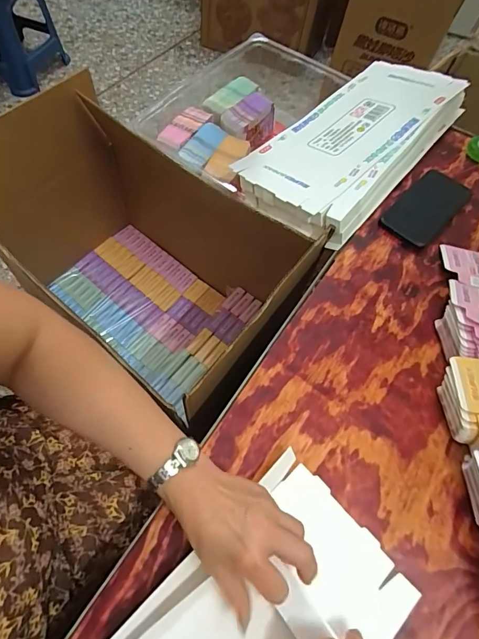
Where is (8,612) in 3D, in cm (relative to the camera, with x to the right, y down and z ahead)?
(-19.0, 23.5, 33.5)

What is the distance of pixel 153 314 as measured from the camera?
38.89 inches

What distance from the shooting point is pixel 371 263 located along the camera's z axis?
0.592 m

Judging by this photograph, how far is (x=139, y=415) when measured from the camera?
356 mm

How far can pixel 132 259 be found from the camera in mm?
1049

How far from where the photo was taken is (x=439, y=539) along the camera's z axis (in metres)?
0.452

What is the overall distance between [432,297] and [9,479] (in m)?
0.557

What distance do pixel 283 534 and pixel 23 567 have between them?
0.745 feet

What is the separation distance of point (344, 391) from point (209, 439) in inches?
6.89

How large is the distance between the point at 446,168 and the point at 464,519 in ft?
1.763

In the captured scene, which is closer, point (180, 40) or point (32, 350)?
point (32, 350)

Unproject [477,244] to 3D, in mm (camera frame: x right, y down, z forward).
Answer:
(361, -120, 627)

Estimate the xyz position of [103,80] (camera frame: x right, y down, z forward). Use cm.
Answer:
(-62.7, -110.7, 165.9)

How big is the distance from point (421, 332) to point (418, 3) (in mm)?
1237

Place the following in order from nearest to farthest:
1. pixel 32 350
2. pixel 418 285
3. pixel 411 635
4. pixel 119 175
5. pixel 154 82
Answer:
pixel 32 350 → pixel 411 635 → pixel 418 285 → pixel 119 175 → pixel 154 82

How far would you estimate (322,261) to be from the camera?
59.4 centimetres

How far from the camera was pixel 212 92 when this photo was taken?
2.681 feet

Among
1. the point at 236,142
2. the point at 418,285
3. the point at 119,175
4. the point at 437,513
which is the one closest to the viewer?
the point at 437,513

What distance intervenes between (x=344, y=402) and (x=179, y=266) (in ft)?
2.206

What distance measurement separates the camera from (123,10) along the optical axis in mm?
1816

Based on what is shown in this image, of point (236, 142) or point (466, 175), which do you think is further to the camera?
point (236, 142)

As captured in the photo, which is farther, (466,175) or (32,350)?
(466,175)

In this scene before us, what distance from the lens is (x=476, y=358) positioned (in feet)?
1.651
